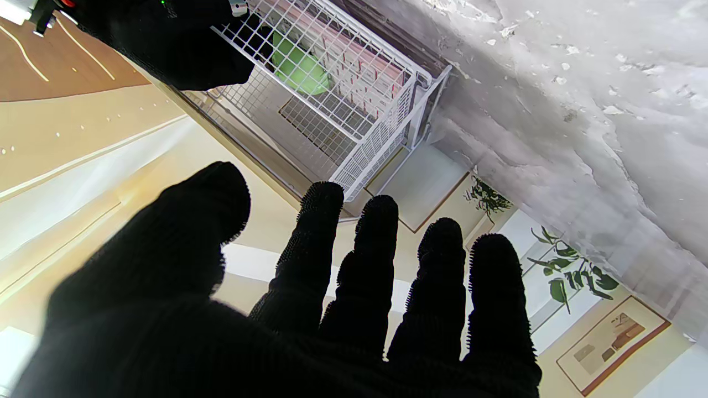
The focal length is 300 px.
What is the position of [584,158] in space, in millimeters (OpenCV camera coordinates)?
(191, -37, 238)

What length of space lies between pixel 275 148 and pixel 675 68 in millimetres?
510

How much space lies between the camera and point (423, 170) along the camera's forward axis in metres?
0.515

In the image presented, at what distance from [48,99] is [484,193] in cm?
104.4

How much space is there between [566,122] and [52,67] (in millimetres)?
1110

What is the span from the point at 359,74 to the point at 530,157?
195 mm

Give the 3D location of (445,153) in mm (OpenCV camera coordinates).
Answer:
(162, -83, 489)

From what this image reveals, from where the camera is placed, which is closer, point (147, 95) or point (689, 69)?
point (689, 69)

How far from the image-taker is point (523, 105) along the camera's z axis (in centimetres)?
23.7

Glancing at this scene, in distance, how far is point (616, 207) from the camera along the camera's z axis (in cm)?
26.6

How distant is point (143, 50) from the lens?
0.245m

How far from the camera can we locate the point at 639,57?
140mm

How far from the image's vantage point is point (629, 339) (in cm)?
45.6

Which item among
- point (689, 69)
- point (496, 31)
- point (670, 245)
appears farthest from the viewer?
point (670, 245)

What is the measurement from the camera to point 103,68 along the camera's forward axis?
2.410ft

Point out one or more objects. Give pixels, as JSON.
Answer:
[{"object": "white wire basket", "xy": [375, 148]}, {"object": "mouse", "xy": [298, 68]}]

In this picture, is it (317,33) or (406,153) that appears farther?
(406,153)

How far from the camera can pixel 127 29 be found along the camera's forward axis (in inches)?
9.20
